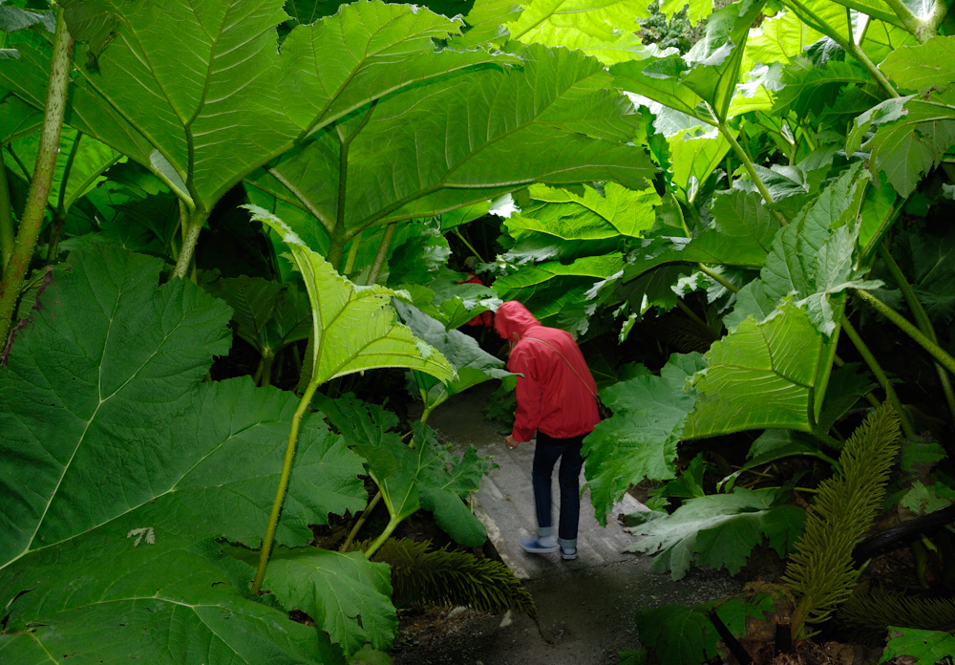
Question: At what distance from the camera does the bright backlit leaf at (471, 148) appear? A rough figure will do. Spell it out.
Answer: Eight feet.

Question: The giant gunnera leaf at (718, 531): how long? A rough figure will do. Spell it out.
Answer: Three feet.

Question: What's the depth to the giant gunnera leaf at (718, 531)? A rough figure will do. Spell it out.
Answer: Thirteen feet.

